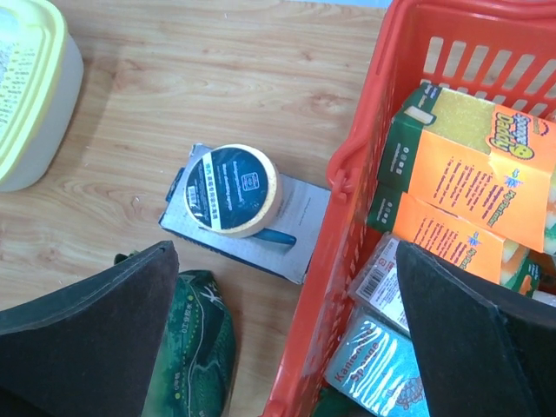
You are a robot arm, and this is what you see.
Is pixel (468, 61) nearer to the camera than pixel (315, 287), or the other way round? Pixel (315, 287)
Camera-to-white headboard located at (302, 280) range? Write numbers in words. No white headboard visible
From the viewpoint of this shot, is pixel (365, 67) under 80 centimetres away? Yes
Point to a grey card. (304, 213)
